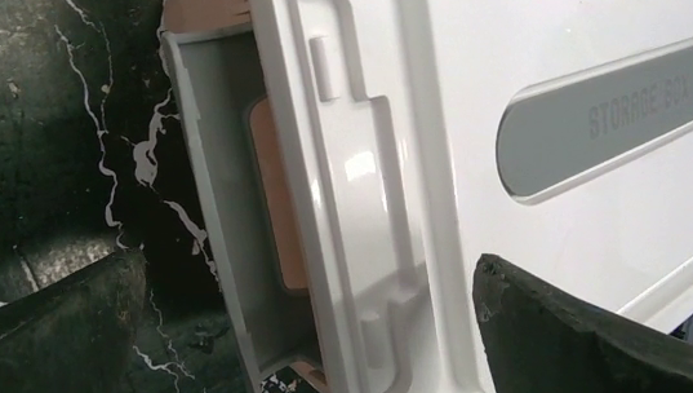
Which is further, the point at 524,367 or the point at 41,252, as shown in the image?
the point at 41,252

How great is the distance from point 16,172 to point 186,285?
9.5 cm

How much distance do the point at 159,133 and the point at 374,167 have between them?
157 millimetres

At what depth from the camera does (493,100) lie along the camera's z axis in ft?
0.53

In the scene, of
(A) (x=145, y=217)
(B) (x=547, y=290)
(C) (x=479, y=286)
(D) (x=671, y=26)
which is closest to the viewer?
(B) (x=547, y=290)

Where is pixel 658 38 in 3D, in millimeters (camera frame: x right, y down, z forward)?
(117, -60, 215)

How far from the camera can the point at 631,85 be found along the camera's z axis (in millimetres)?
207

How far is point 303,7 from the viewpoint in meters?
0.12

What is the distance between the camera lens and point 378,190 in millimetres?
139

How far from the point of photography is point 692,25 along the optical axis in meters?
0.23

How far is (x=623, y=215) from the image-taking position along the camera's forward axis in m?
0.21

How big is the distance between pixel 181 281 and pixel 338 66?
182 mm

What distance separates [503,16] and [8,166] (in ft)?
0.66

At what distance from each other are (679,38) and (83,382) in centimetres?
23.8

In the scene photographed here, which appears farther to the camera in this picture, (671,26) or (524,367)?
(671,26)

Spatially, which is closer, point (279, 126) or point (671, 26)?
point (279, 126)

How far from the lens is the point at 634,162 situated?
0.21 m

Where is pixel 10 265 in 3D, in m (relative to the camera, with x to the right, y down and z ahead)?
(-0.143, 0.029, 0.228)

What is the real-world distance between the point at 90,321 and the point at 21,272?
0.15 meters

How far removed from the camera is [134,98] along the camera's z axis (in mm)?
252

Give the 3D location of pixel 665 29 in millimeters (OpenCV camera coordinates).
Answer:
(120, -63, 217)

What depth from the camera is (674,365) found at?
7.6 centimetres

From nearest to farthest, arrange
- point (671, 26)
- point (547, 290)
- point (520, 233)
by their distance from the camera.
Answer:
1. point (547, 290)
2. point (520, 233)
3. point (671, 26)
